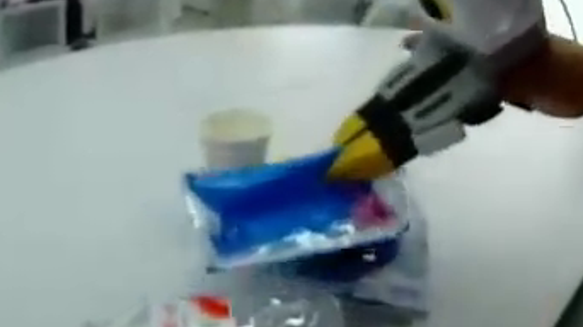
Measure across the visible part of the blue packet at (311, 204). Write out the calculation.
Real span ≈ 14.0 cm
Edge pixels: (197, 224), (402, 189)
Span in the image = √((402 − 197)² + (224 − 189)²) = 208 px
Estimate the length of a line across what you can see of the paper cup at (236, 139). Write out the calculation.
Real span ≈ 5.9 cm
Edge pixels: (202, 139), (268, 139)
Span in the image = 268 − 202 = 66 px
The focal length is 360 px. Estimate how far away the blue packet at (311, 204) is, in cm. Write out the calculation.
Depth = focal length × real span ÷ span in the image = 360 × 14.0 ÷ 208 = 24.2 cm
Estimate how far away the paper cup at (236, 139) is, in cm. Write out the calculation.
Depth = focal length × real span ÷ span in the image = 360 × 5.9 ÷ 66 = 32.2 cm
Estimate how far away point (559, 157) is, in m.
0.55
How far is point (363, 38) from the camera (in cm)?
119.6
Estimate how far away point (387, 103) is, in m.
0.24
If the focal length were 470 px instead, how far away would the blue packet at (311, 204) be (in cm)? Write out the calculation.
Depth = focal length × real span ÷ span in the image = 470 × 14.0 ÷ 208 = 31.6 cm
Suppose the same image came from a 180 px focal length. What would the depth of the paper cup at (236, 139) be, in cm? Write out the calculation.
Depth = focal length × real span ÷ span in the image = 180 × 5.9 ÷ 66 = 16.1 cm
